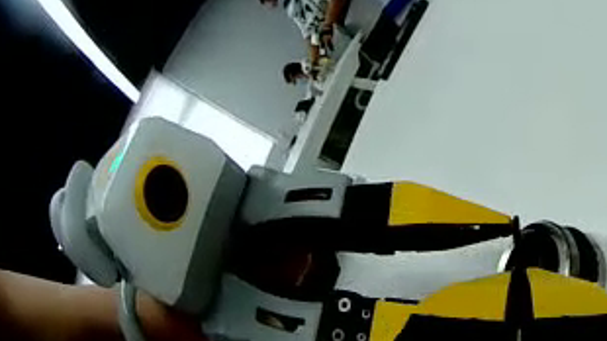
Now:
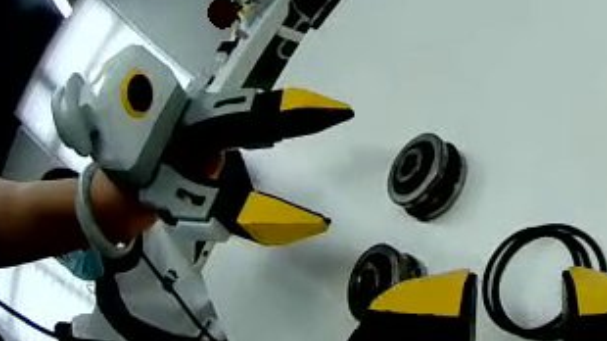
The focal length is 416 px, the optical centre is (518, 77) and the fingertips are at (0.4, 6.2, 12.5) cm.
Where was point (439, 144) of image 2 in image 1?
[557, 235]
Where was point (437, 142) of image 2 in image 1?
[553, 233]
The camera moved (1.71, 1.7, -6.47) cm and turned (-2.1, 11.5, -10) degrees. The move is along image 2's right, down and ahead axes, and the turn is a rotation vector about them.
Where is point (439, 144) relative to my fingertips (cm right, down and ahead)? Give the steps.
In image 1: (557, 235)
Lens distortion: too large to triangulate
Estimated depth ≈ 20.3 cm
Right of the camera = (x - centre x) × depth / focal length = (439 - 518) × 20.3 / 416 = -3.9 cm
Down from the camera = (y - centre y) × depth / focal length = (144 - 77) × 20.3 / 416 = 3.3 cm
From the fingertips = (right, down, depth) - fingertips = (-3.9, 3.3, 20.3) - (0.4, 6.2, 12.5) = (-4.3, -2.9, 7.8) cm
Between the fingers? no
